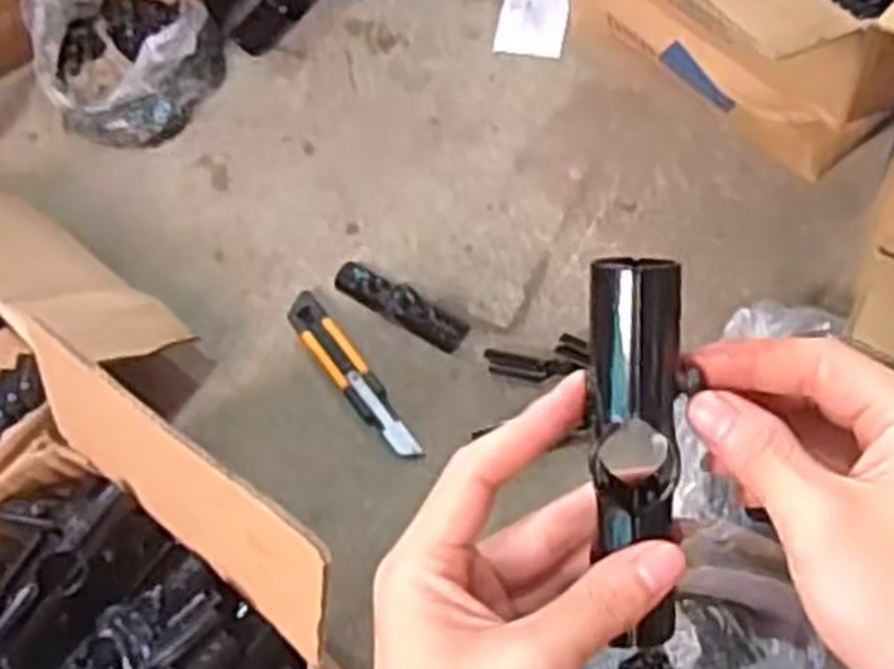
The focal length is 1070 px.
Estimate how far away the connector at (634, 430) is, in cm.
36.4
